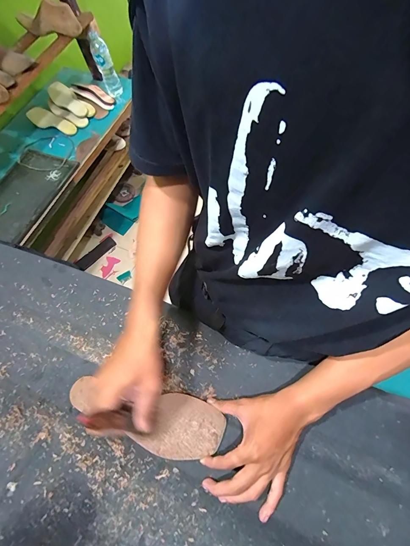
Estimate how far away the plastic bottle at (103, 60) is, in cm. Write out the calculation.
Endpoints: (91, 28), (117, 99)
Real size: about 32.2 cm
Apparent size = sqrt((117 - 91)^2 + (99 - 28)^2) = 76 px
Focal length: about 280 px
Distance from the camera = focal length * real size / apparent size = 280 * 32.2 / 76 = 118.6 cm
